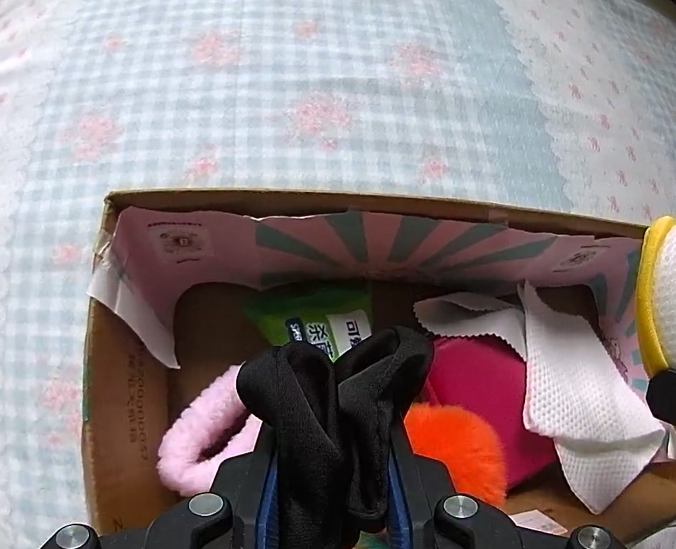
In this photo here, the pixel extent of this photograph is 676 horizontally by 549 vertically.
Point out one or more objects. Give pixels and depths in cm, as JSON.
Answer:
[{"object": "pink scrunchie", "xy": [197, 439], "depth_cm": 18.7}, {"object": "green wipes packet", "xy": [320, 320], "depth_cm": 22.9}, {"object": "orange pompom", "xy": [453, 446], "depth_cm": 18.7}, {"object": "bunched black cloth", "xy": [331, 403], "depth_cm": 9.5}, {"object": "open cardboard box", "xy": [125, 417], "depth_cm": 17.0}]

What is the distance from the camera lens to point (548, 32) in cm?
39.7

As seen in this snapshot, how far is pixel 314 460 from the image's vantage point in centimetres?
8.6

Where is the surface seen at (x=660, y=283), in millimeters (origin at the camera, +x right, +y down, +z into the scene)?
(115, 1, 129)

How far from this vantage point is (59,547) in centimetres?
5.7

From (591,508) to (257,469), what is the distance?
8.12 inches

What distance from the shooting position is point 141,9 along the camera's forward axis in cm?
33.4

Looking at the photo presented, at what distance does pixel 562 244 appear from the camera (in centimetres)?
21.8

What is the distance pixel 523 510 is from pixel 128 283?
0.235m

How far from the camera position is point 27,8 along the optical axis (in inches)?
12.84

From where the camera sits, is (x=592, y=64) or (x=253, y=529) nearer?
(x=253, y=529)

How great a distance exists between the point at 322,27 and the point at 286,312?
0.875 ft

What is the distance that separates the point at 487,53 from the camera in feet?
1.213

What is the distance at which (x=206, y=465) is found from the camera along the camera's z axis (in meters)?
0.184

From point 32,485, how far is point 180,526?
23.2 centimetres

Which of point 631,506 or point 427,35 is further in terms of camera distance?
point 427,35

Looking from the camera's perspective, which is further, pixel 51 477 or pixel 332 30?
pixel 332 30

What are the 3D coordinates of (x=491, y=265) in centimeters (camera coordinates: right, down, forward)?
(8.7, -0.6, 24.3)
